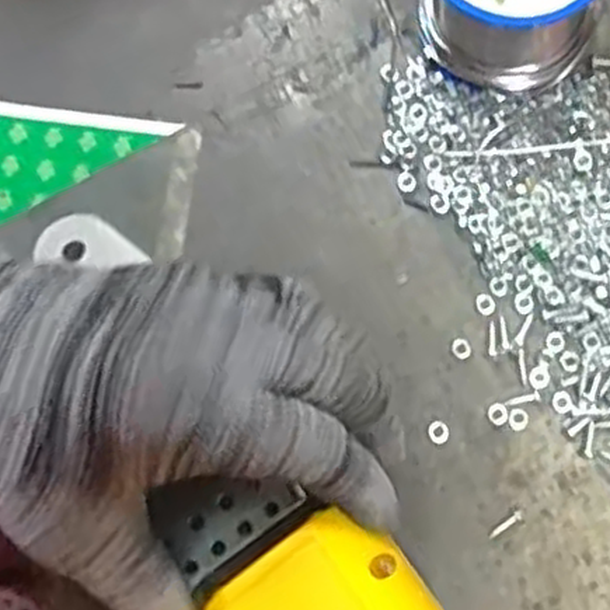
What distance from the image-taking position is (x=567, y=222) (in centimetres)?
31.0

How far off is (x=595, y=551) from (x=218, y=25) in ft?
0.80

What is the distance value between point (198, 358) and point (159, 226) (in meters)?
0.11

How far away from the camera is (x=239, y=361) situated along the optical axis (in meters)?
0.25

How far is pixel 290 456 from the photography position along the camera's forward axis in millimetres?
247

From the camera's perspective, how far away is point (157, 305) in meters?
0.26

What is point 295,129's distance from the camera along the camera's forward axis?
0.34 metres

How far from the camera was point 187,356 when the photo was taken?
0.25 m

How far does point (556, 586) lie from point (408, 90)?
190mm

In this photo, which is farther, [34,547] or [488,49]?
[488,49]

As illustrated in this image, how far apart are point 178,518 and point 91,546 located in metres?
0.04

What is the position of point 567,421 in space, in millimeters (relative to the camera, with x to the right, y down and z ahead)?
(94, 42, 305)

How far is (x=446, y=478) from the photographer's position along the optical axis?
310mm

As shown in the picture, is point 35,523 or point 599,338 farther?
point 599,338

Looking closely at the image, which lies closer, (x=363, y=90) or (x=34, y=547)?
(x=34, y=547)

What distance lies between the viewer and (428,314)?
321 millimetres

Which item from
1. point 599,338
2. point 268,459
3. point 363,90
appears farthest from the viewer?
point 363,90

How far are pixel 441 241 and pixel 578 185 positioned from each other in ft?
0.18

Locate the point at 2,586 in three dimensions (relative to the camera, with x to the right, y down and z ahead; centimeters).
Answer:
(-12.8, 12.2, 41.4)

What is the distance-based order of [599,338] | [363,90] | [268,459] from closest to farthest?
1. [268,459]
2. [599,338]
3. [363,90]

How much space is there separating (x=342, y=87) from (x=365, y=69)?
11 mm

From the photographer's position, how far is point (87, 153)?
35.3cm

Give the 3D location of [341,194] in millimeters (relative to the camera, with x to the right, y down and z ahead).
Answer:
(15, -41, 333)
